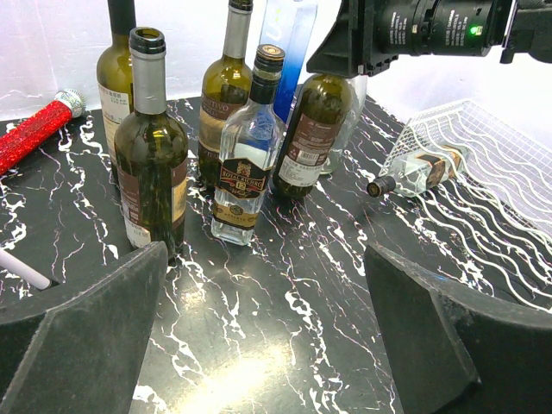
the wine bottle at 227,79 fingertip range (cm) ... 35
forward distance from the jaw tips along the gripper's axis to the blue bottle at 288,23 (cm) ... 44
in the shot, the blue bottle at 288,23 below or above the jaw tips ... above
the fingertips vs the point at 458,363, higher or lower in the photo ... higher
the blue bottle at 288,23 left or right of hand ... right
